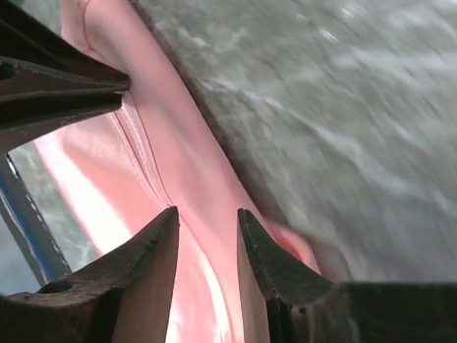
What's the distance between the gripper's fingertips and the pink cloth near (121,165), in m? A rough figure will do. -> Around 0.13 metres to the pink cloth near (121,165).
